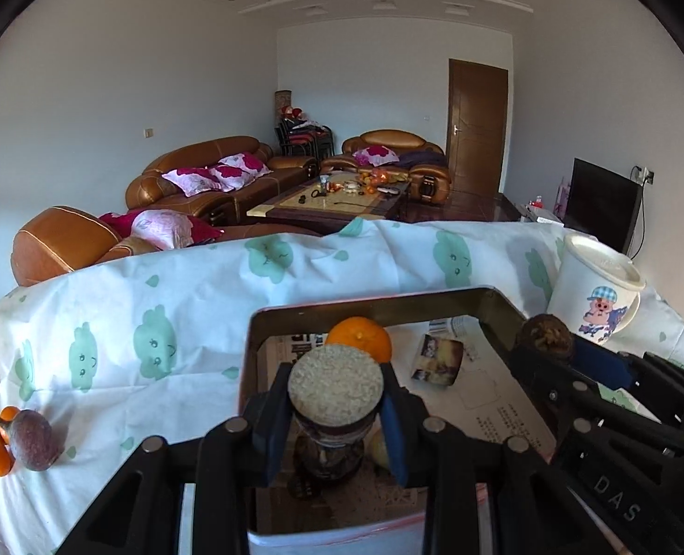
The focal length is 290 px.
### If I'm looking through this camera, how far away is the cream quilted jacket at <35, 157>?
Not in the image.

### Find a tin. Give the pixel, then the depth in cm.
<306, 314>, 20.3 cm

